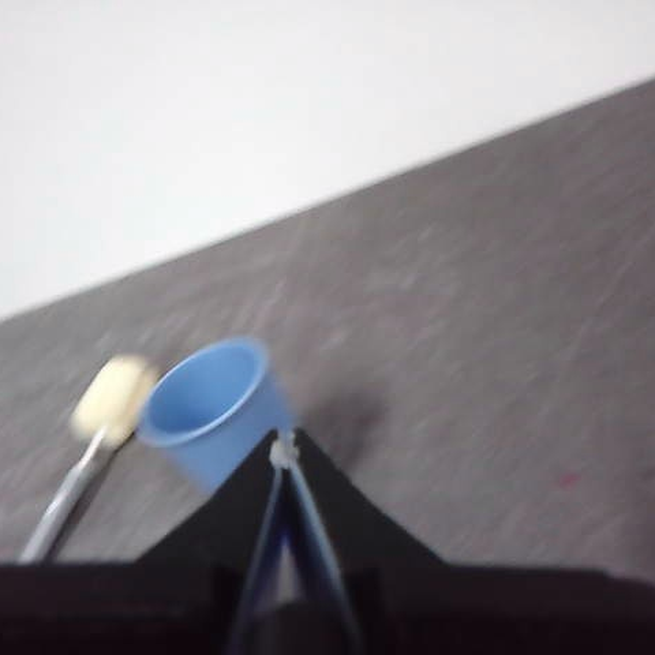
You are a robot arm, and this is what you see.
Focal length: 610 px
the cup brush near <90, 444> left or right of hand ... left
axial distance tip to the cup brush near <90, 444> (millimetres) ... 334
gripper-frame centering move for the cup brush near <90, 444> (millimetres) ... 164 to the left, 209 down
